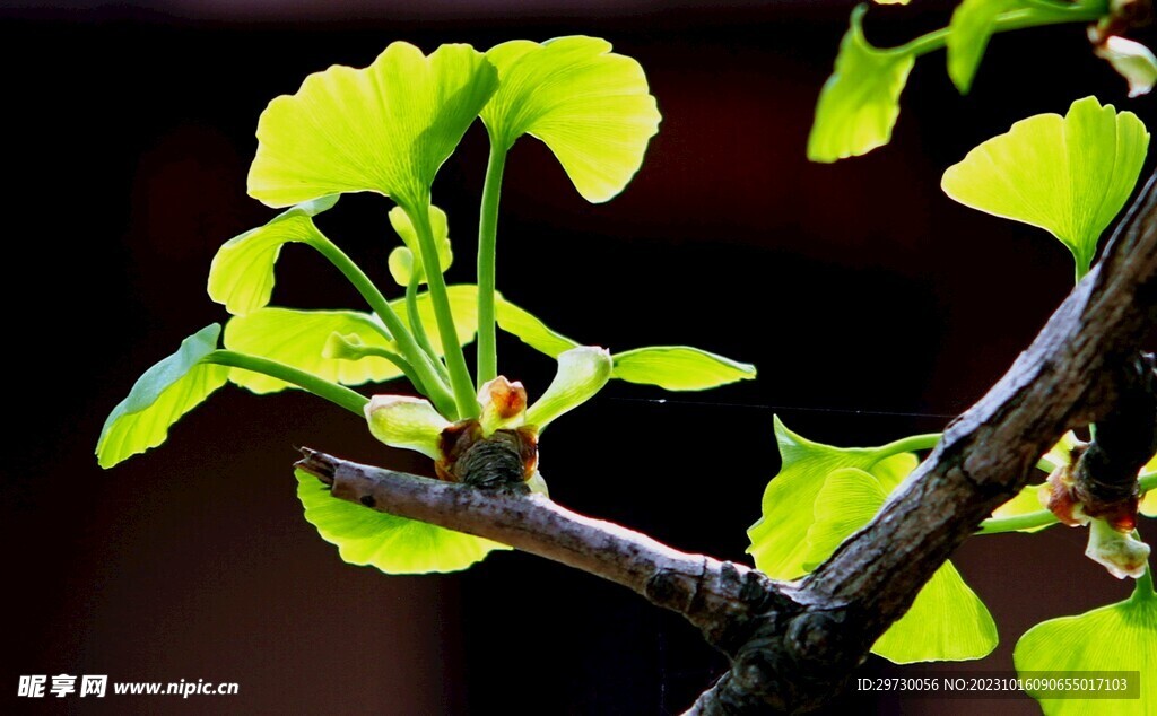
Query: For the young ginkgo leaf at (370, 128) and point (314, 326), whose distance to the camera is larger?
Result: Point (314, 326) is farther.
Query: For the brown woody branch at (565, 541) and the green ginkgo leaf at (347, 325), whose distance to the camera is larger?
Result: The green ginkgo leaf is farther.
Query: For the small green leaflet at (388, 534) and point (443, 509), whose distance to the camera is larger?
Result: The small green leaflet at (388, 534) is farther.
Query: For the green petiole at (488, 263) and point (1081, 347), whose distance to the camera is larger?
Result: The green petiole at (488, 263) is farther.
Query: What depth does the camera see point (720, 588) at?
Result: The camera is 12.7 cm from point (720, 588).
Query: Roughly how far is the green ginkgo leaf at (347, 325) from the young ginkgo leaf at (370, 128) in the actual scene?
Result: 4.1 cm or so.
